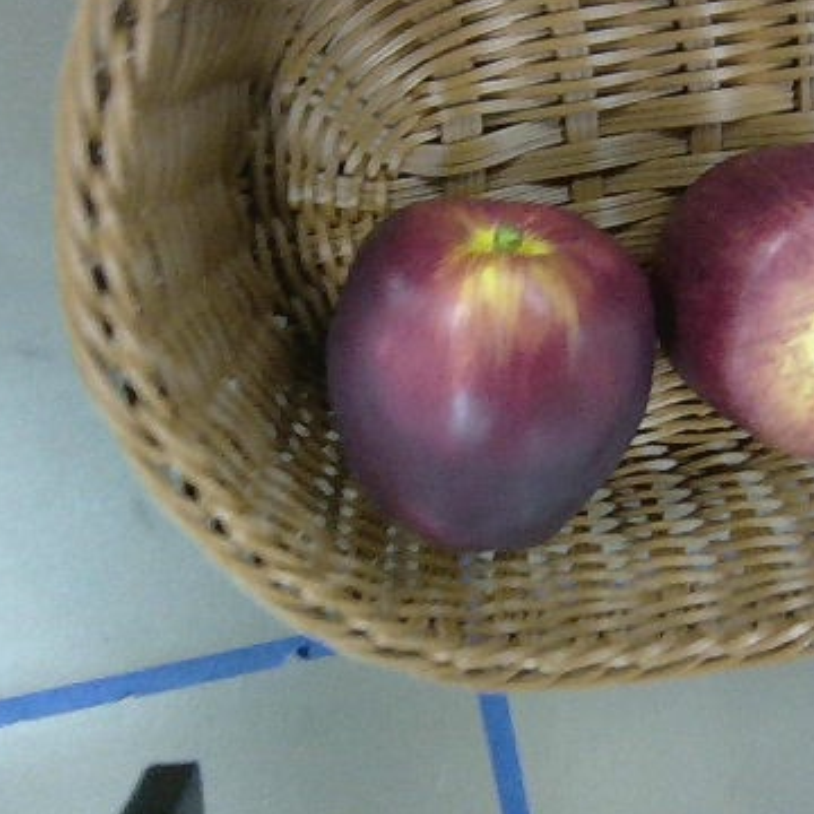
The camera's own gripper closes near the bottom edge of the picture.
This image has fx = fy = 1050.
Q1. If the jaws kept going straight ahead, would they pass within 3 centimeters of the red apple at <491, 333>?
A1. Nope.

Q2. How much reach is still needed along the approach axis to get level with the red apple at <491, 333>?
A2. Around 6.8 centimeters.

